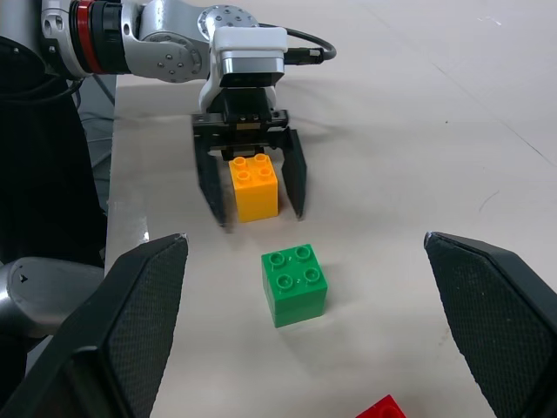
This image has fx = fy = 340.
Q: Width across the yellow-orange cube at (254,178), please.
A: 3.0 cm.
Q: The yellow-orange cube at (254,178) length?
A: 4.6 cm.
Q: How far away from the viewer does the green cube at (294,282) sit?
A: 19.2 cm.
Q: Now find how far the yellow-orange cube at (254,178) is from the green cube at (294,282).
A: 8.2 cm.
